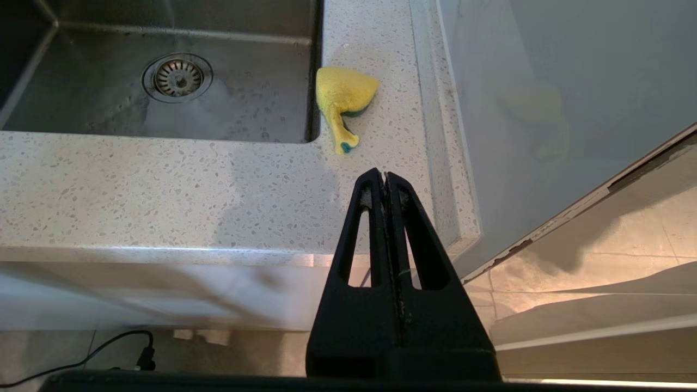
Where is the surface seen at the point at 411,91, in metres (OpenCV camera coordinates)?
(0.060, -0.101, 0.339)

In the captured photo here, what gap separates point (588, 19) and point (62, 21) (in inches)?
31.46

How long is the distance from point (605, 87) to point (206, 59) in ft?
2.08

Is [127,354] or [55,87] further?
[127,354]

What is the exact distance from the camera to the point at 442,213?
276mm

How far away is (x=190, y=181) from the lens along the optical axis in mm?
303

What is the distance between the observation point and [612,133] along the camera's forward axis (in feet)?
0.47

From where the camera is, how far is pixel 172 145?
317 millimetres

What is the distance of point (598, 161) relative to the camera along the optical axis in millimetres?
150

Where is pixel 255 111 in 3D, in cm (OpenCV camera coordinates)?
(-15.9, -14.2, 58.9)

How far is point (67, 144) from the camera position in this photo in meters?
0.31

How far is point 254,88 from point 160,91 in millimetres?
156

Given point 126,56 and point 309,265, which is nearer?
point 309,265

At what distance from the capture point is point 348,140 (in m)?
0.30

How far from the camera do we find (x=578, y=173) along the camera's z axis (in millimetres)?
161

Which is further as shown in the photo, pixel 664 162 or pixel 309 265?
pixel 309 265

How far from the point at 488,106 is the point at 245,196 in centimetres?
20.4

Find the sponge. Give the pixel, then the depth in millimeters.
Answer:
(343,98), 297 millimeters
